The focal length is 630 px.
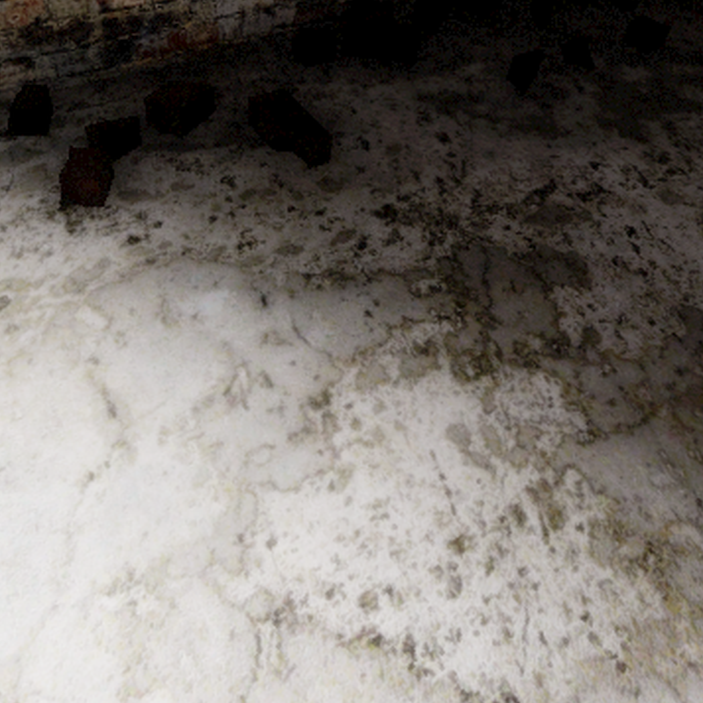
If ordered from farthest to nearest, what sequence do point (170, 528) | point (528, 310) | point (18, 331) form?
point (528, 310) → point (18, 331) → point (170, 528)

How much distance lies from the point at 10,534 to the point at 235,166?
108cm

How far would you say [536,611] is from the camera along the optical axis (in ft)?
3.89

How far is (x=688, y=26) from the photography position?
269 centimetres

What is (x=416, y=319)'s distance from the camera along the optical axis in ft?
4.96

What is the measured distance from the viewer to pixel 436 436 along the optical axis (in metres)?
1.35

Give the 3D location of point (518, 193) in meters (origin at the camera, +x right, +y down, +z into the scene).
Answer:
(0.49, -0.47, 1.84)

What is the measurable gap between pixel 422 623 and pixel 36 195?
1329 mm

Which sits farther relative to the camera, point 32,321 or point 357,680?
point 32,321

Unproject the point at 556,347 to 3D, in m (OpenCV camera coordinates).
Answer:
(0.47, -0.02, 1.53)

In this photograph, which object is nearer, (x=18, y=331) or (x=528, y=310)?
(x=18, y=331)

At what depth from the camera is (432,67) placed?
7.20 feet

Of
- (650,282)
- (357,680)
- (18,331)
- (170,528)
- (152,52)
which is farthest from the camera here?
(152,52)

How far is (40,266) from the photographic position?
1429mm

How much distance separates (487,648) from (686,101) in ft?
6.83

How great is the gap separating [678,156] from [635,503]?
1.30 m

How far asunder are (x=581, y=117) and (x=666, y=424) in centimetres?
119

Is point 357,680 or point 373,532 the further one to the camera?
point 373,532

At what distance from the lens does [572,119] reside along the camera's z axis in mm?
2117

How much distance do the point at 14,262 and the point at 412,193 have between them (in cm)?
106

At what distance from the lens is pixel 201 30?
6.41ft

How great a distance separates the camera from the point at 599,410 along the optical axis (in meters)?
1.45

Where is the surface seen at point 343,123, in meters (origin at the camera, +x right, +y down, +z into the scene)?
(-0.03, -0.74, 1.92)
